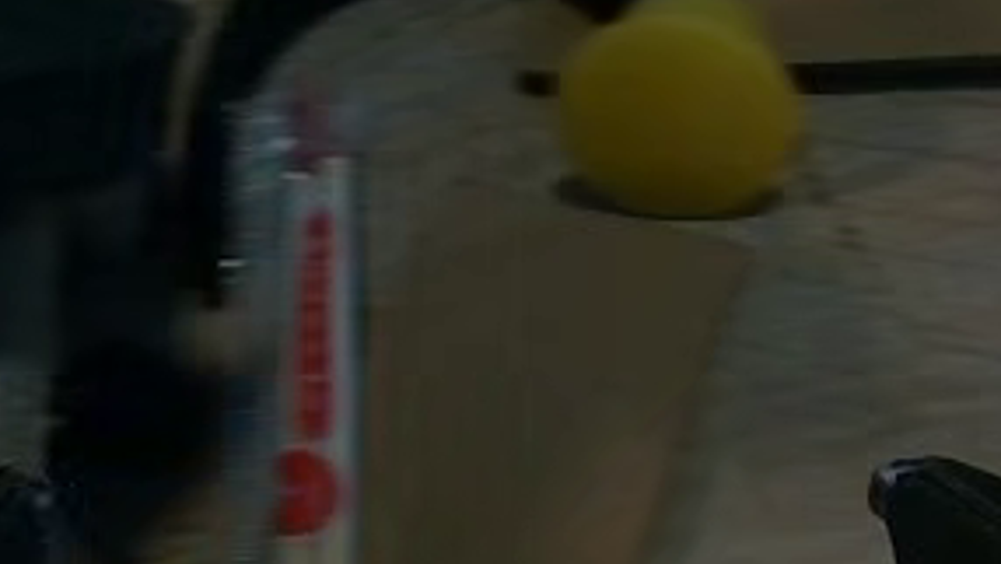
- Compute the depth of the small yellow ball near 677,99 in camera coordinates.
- about 7.1in
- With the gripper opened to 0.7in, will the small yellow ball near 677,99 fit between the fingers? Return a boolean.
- false
